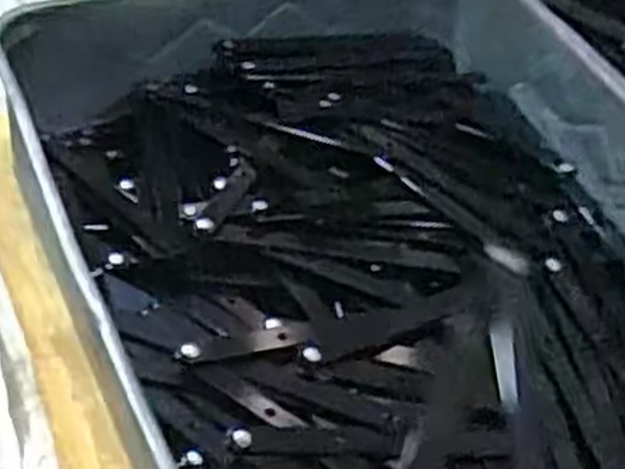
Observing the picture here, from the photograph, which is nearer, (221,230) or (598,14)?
(221,230)

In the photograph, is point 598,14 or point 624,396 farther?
point 598,14

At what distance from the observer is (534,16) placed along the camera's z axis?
79.2 centimetres

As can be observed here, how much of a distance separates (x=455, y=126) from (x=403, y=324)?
0.771 ft

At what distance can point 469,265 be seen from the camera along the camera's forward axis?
68.0 centimetres

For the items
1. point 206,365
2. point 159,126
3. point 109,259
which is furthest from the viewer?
point 159,126

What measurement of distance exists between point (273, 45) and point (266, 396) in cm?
31.8

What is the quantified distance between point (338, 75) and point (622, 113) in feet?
0.696

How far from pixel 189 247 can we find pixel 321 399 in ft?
0.471

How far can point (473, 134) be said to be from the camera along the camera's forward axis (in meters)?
0.818

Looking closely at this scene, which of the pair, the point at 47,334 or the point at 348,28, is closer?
the point at 47,334

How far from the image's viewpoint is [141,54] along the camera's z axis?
0.749m

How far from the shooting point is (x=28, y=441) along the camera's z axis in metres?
0.602

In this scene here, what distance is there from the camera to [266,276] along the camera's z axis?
2.137 ft

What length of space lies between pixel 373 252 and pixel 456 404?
0.119 m

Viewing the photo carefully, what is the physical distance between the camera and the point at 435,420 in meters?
0.604

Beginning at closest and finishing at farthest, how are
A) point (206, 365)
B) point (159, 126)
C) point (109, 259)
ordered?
point (206, 365) < point (109, 259) < point (159, 126)

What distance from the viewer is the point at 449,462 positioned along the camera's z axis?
59.6 cm

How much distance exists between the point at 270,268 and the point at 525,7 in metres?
0.304

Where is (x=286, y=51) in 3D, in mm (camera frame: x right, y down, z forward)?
(-23, -143, 792)

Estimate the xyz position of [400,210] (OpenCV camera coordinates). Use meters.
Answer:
(0.059, -0.015, 0.705)

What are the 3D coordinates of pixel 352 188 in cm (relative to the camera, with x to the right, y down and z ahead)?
(2.6, -3.2, 70.6)

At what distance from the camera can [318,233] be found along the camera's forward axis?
0.674 meters
